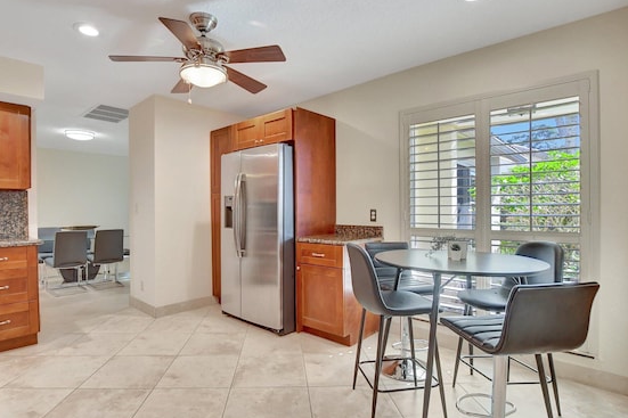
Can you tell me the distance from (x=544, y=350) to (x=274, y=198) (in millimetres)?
2368

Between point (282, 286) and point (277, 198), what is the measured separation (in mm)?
848

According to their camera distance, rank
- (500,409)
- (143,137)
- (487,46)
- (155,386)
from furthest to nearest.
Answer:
(143,137) → (487,46) → (155,386) → (500,409)

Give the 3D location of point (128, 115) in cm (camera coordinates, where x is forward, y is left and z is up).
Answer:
(461, 253, 127)

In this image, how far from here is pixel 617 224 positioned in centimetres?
231

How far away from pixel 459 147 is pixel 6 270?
13.0ft

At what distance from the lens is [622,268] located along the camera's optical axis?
7.55 ft

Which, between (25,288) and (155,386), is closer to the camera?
(155,386)

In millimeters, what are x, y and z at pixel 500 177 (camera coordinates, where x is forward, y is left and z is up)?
(2755, -1451, 246)

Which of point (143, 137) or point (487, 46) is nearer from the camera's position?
point (487, 46)

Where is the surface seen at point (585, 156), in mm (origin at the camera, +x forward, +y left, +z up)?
(2413, -1826, 351)

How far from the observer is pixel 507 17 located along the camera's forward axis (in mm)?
2446

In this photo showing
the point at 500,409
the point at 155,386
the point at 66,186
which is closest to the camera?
the point at 500,409

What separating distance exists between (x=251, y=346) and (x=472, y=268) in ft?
6.76

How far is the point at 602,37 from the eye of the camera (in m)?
2.40

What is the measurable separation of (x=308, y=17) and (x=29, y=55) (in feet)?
7.82

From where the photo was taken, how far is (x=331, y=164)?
12.5 ft

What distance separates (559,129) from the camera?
2.52 metres

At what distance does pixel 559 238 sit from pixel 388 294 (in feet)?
4.41

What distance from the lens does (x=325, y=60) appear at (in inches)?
121

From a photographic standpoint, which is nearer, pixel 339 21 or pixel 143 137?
pixel 339 21

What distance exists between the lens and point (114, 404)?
2.06 m

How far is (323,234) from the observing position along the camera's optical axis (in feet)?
12.2
